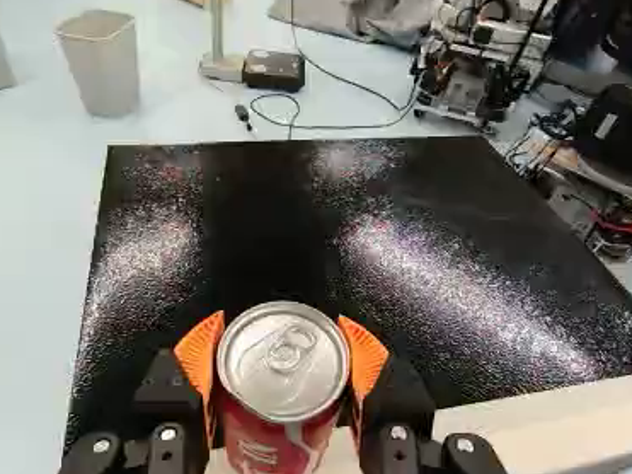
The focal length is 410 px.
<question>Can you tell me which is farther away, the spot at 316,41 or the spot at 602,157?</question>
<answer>spot at 316,41</answer>
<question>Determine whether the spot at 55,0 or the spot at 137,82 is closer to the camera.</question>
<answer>spot at 137,82</answer>
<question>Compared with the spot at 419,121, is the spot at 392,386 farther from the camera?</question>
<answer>No</answer>
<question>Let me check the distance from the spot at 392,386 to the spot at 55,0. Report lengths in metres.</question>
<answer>3.92</answer>
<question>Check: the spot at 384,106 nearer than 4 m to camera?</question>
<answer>Yes</answer>
